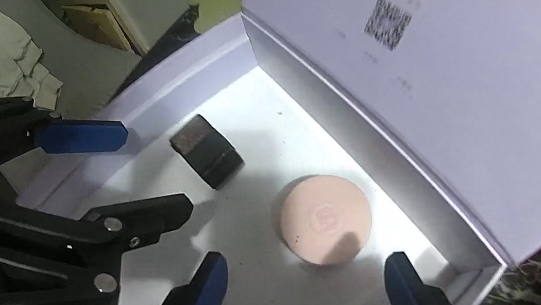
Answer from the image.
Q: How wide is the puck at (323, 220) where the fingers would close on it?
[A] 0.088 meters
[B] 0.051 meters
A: [B] 0.051 meters
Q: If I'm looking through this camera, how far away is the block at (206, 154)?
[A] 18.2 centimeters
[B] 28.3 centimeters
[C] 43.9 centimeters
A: [A] 18.2 centimeters
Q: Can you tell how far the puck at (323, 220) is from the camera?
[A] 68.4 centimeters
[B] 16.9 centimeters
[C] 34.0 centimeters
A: [B] 16.9 centimeters
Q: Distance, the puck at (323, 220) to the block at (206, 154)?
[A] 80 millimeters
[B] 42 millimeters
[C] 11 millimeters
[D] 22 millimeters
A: [A] 80 millimeters
